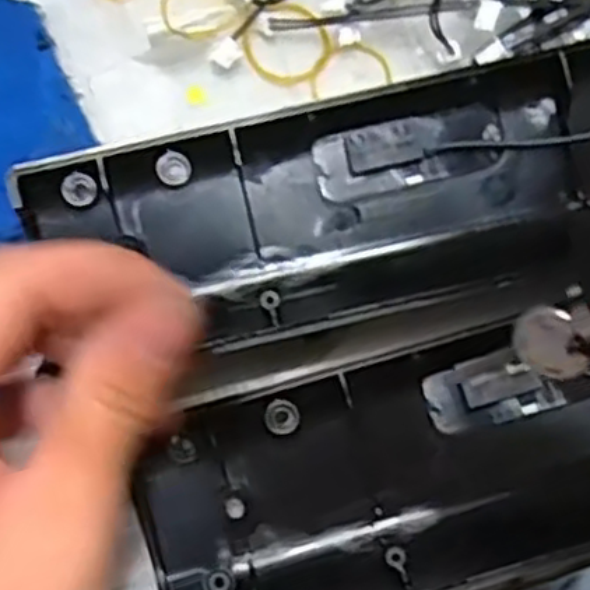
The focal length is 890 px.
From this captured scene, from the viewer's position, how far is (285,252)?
0.29 meters

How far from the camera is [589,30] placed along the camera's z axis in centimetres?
29.9

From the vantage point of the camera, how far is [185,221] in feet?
0.94

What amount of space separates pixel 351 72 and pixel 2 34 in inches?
4.76

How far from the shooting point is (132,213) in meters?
0.28

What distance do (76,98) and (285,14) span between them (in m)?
0.08

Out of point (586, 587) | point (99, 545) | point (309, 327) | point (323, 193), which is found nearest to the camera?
point (99, 545)

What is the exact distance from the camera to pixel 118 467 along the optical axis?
18.7 cm

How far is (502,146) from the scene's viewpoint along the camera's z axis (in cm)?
29.0

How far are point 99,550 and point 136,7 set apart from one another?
20.3 centimetres

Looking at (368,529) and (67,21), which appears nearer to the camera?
(368,529)

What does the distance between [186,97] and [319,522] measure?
0.491ft

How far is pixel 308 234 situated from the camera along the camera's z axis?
291 millimetres

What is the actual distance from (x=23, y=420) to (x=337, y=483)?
0.12 meters

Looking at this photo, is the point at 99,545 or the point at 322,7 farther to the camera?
the point at 322,7

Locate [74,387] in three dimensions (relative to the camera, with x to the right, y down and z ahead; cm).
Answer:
(-4.6, 1.9, 18.6)

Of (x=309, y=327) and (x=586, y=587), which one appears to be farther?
(x=586, y=587)

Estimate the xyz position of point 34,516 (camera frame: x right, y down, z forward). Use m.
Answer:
(-0.052, 0.044, 0.177)

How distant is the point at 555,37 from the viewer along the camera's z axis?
30.2 cm

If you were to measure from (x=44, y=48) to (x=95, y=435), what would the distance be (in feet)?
0.57

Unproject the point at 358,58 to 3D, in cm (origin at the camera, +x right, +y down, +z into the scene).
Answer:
(2.2, -8.2, 31.0)

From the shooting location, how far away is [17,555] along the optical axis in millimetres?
174

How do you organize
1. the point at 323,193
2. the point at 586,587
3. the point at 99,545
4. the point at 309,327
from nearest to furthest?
1. the point at 99,545
2. the point at 309,327
3. the point at 323,193
4. the point at 586,587
